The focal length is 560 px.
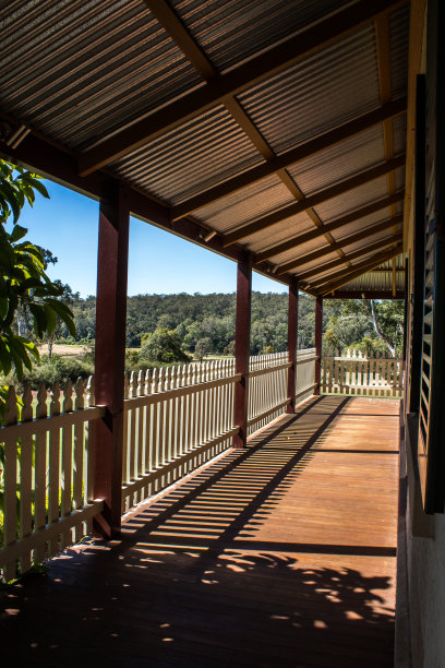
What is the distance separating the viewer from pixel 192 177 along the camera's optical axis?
494 centimetres

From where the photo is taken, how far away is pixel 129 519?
16.5ft

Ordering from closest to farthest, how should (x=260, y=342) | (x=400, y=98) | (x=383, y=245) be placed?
(x=400, y=98), (x=383, y=245), (x=260, y=342)

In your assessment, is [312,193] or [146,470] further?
[312,193]

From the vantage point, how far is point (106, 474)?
4.43 m

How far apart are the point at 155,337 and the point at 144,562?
2936 cm

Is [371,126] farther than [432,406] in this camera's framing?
Yes

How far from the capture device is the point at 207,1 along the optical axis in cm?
279

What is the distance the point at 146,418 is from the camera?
18.0 feet

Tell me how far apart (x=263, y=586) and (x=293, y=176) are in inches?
161

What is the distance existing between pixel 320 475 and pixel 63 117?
199 inches

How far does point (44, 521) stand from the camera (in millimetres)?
3840

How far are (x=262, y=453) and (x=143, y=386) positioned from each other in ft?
10.5

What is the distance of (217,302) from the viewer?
50.5 meters

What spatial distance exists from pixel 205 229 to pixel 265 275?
348 centimetres

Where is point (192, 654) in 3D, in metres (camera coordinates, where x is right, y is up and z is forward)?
(-0.16, -1.66, 2.88)

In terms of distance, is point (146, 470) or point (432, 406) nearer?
point (432, 406)

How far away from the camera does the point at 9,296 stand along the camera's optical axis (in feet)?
8.02

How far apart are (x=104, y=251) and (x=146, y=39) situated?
6.05 ft

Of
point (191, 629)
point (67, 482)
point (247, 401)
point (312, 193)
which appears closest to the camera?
point (191, 629)

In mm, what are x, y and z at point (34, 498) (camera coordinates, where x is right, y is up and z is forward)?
(-1300, -1134, 3834)

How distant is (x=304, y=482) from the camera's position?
6.41m

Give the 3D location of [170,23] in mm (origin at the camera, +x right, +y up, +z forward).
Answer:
(-265, 1588, 2840)
